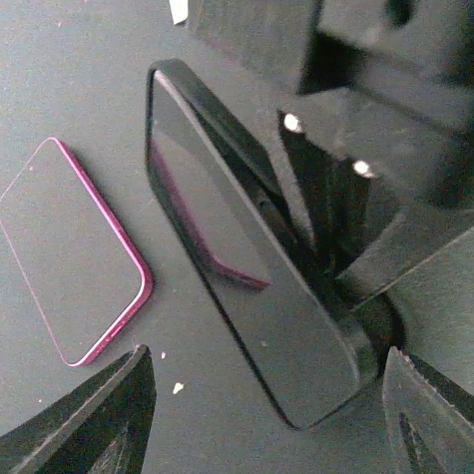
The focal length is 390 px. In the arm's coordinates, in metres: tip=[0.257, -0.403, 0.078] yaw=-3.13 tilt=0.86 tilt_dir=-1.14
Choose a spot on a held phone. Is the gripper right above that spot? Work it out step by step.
Held phone: pixel (72, 254)
Where the gripper would land: (312, 371)
Offset right in the image ~ -0.157 m
Offset up in the image ~ 0.063 m
Image right, in the arm's axes = (cos(yaw), sin(yaw)) = (cos(-3.13), sin(-3.13)) = (-1.000, -0.012)
Image up, in the arm's axes = (-sin(yaw), cos(yaw)) = (0.012, -1.000)
Move = offset right * image right + offset up * image up = -0.157 * (-1.000, -0.012) + 0.063 * (0.012, -1.000) = (0.158, -0.061) m
Target = tip + move = (0.257, -0.403) + (0.158, -0.061) = (0.415, -0.464) m
Distance to move = sqrt(0.158**2 + (-0.061)**2) = 0.169 m
Lined up (within 0.02 m)? 0.169 >= 0.02, so no
